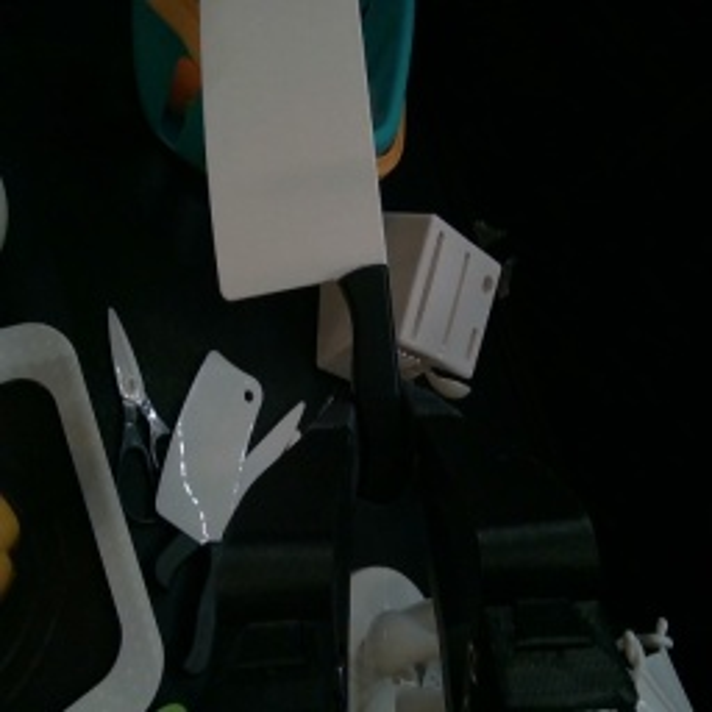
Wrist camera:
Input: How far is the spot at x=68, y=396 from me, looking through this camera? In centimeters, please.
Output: The spot at x=68, y=396 sits about 21.7cm away.
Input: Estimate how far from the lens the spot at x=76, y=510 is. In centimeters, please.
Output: Somewhere near 20.9cm.
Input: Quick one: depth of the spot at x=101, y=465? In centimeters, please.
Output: Estimated at 21.8cm.
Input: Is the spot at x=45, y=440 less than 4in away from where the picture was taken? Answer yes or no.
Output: no
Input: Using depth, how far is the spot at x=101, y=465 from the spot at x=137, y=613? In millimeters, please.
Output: I get 57mm.
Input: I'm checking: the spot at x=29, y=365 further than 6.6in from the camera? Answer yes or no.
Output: yes
